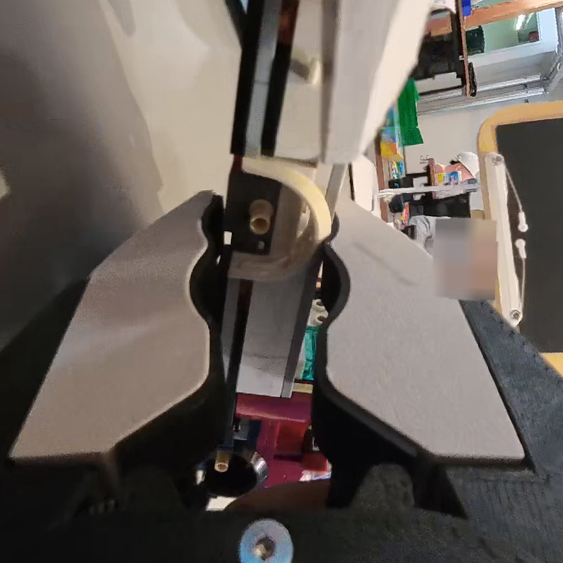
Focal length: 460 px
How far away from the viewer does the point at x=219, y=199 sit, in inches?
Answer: approximately 5 inches
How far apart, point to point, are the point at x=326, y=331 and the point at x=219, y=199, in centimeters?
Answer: approximately 5 centimeters
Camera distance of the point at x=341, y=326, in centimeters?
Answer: approximately 8 centimeters
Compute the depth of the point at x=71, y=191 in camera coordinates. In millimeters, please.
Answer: approximately 146 millimeters
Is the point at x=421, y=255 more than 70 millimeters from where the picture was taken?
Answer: yes
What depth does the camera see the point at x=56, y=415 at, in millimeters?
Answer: approximately 70 millimeters
